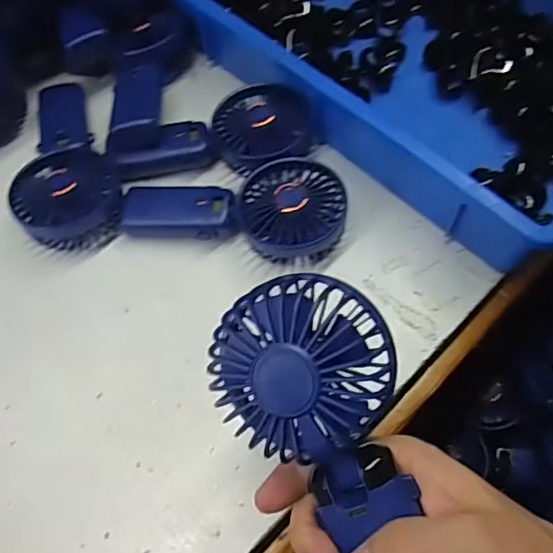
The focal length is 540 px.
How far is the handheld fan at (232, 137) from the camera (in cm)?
48.0
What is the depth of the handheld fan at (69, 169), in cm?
47.5
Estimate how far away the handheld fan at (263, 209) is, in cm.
44.3
